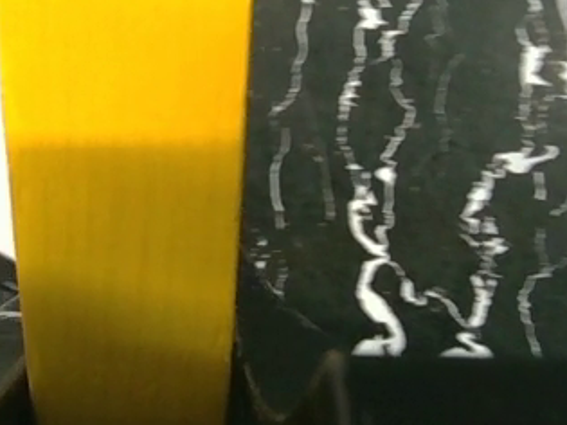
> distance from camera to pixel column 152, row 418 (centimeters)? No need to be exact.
Roughly 8cm.
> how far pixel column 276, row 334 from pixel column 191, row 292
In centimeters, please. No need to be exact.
Roughly 2cm.
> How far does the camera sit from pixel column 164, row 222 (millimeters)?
Roughly 70mm.
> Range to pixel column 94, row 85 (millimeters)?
Roughly 62mm.
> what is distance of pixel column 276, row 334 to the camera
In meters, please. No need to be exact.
Roughly 0.09m.
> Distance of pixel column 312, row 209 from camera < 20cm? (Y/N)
N.
